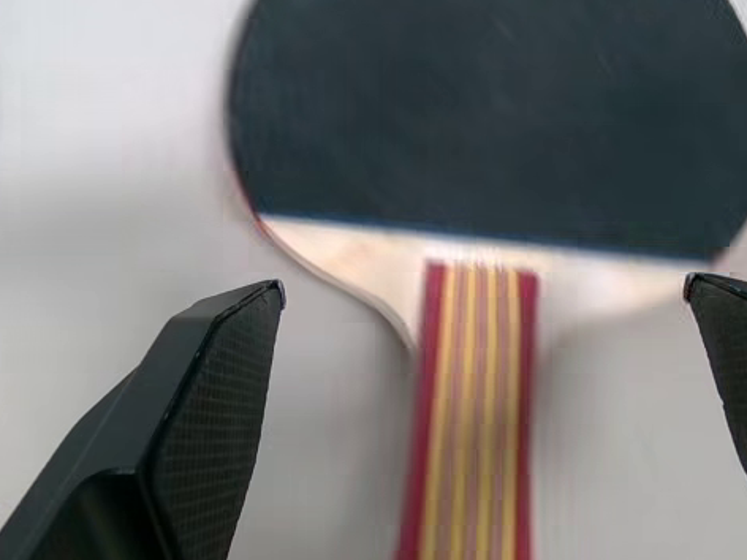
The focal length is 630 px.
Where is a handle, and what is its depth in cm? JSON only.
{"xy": [462, 559], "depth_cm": 11.9}
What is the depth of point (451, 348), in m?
0.141
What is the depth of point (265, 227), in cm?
15.7
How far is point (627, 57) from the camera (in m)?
0.173
